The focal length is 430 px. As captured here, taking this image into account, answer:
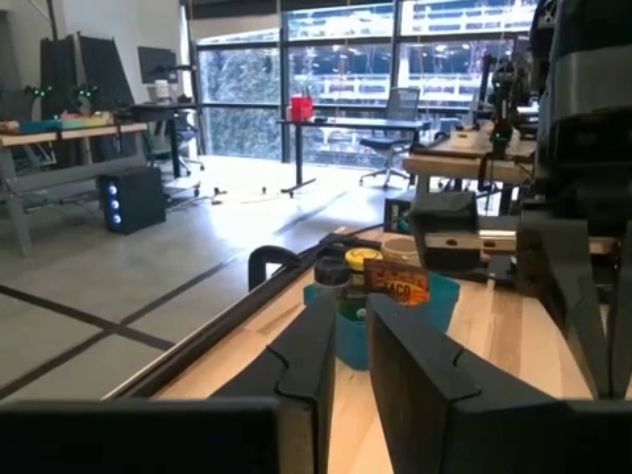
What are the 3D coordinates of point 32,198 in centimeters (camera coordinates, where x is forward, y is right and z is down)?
(356.3, -238.8, -32.6)

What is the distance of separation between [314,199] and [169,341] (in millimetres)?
2780

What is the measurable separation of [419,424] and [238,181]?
17.239 ft

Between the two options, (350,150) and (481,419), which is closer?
(481,419)

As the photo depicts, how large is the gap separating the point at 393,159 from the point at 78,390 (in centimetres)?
408.4

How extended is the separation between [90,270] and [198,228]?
104.1cm

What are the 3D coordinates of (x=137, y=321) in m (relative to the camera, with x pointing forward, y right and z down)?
(2.278, -0.958, 0.457)

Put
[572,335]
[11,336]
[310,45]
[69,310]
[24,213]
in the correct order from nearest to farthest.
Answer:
1. [572,335]
2. [11,336]
3. [69,310]
4. [24,213]
5. [310,45]

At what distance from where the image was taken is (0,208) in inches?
133.38

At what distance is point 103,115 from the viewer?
3.544 meters

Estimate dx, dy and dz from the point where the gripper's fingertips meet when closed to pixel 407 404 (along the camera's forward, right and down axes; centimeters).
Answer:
(-3.5, 0.6, 0.9)

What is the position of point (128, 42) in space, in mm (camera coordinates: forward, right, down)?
(4886, -2156, -2232)

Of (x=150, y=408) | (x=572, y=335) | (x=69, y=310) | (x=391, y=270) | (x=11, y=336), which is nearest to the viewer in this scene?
(x=150, y=408)

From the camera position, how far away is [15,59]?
14.851ft

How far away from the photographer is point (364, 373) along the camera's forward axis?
50.1cm

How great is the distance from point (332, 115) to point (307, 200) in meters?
1.273

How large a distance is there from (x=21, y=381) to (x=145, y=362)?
0.503 meters

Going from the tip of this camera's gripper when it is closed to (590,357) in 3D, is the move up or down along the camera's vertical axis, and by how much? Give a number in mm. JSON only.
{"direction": "down", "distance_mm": 29}

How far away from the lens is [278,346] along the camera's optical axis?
0.074 meters

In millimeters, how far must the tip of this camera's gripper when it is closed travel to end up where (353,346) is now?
404

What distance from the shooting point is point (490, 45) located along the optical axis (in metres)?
4.362

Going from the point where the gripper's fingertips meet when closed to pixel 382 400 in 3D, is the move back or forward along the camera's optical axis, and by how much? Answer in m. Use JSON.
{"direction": "back", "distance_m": 0.021}

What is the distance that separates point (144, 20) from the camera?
5.022 metres

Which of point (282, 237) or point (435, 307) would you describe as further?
point (282, 237)

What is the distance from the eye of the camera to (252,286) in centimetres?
78.8

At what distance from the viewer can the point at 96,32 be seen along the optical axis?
456.5cm

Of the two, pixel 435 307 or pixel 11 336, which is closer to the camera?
pixel 435 307
